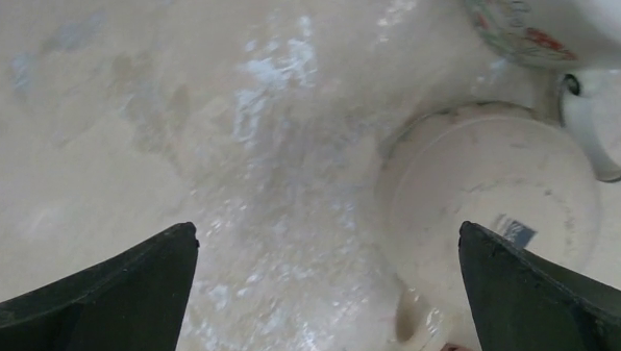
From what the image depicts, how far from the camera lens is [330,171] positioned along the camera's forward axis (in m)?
0.265

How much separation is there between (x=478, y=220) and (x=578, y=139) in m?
0.093

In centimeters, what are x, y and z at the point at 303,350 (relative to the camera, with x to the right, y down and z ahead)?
(-0.4, 11.4, 29.3)

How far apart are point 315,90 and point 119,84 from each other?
0.113m

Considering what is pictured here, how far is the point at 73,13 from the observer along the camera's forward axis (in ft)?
0.849

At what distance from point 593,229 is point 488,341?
87 mm

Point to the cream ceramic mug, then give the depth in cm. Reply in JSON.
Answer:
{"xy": [489, 196], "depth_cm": 17.0}

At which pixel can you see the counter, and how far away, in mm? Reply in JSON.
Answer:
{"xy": [141, 79], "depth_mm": 264}

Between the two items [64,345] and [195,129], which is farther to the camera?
[195,129]

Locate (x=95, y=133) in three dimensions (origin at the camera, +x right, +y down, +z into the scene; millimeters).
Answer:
(-127, -25, 273)

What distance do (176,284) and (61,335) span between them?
0.186 feet

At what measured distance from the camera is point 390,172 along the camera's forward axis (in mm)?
205

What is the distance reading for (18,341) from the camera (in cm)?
6.2

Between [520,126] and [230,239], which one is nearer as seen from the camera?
[520,126]

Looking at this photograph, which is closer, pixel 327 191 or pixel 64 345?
pixel 64 345

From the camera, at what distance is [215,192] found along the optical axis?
0.274 meters

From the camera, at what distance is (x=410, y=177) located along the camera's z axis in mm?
187

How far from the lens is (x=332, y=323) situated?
287 millimetres

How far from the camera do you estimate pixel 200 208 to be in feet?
0.912
